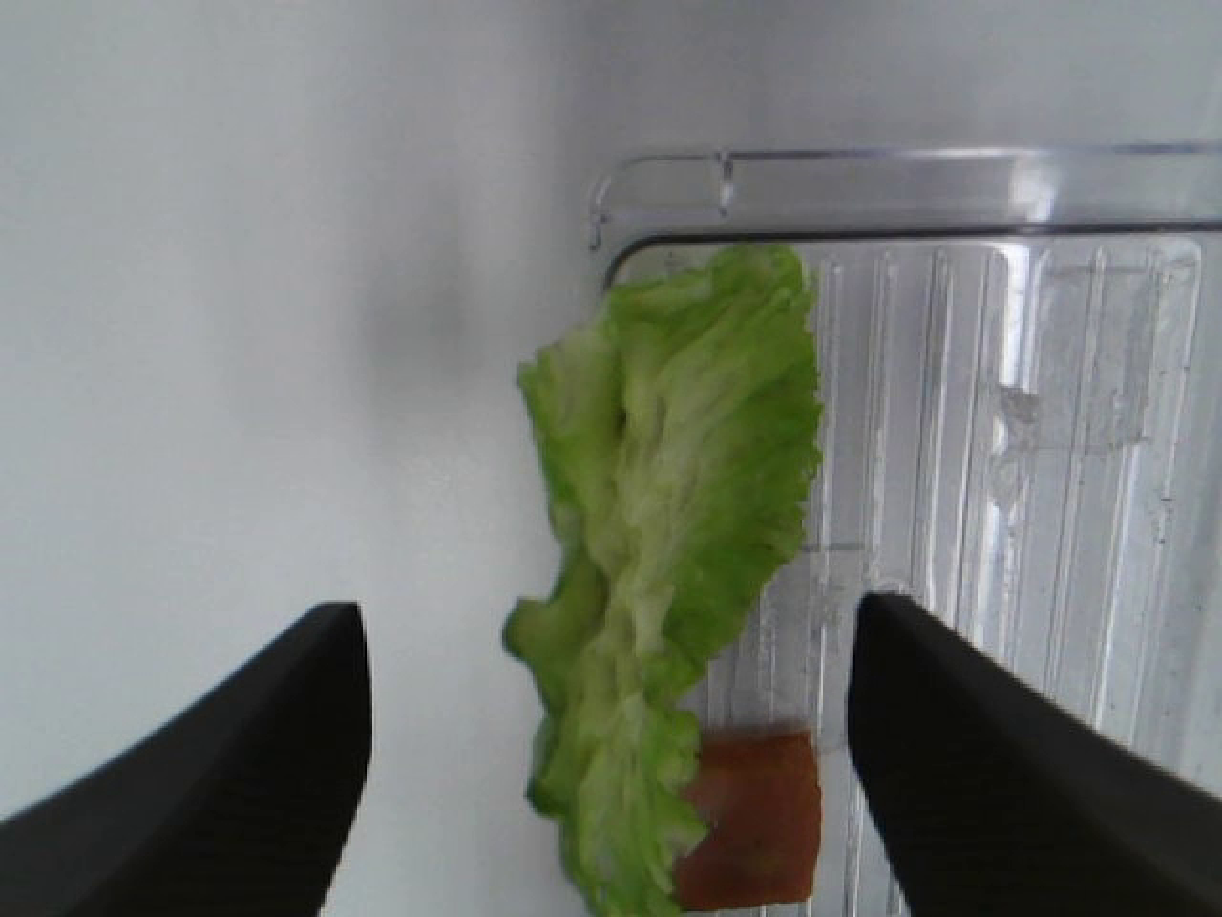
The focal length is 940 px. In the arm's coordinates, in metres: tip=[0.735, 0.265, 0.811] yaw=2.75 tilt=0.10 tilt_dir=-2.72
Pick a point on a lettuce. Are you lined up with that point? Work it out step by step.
Lettuce: pixel (673, 409)
Where the gripper would land: (606, 664)
Error right in the picture ≈ 0.016 m
Error up in the picture ≈ 0.019 m
Picture right, in the arm's axes = (cos(yaw), sin(yaw)) = (cos(2.75), sin(2.75)) = (-0.924, 0.382)
Picture up, in the arm's axes = (-sin(yaw), cos(yaw)) = (-0.382, -0.924)
Move = error right × picture right + error up × picture up = 0.016 × (-0.924, 0.382) + 0.019 × (-0.382, -0.924) = (-0.022, -0.011) m
Target = tip + move = (0.735, 0.265) + (-0.022, -0.011) = (0.713, 0.254) m
Distance to move = √((-0.022)² + (-0.011)²) = 0.025 m
Lined up (within 0.02 m)? 0.025 ≥ 0.02, so no
